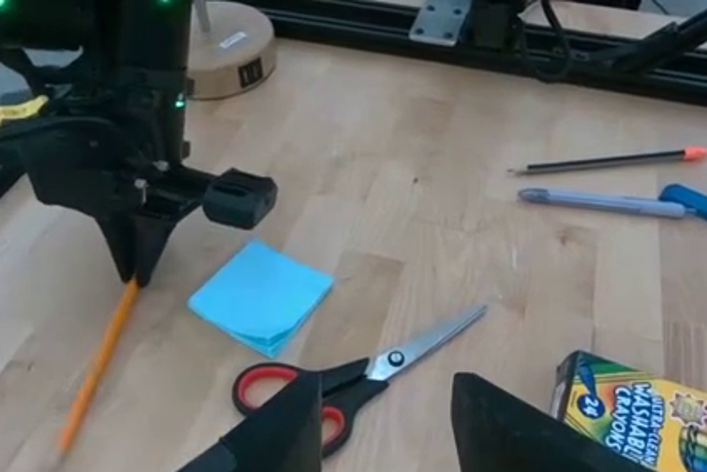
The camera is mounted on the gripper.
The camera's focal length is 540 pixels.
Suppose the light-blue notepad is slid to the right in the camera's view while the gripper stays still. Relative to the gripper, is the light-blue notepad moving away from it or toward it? Toward it
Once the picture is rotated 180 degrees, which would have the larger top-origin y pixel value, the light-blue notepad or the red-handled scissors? The light-blue notepad
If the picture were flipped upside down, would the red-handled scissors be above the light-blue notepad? Yes
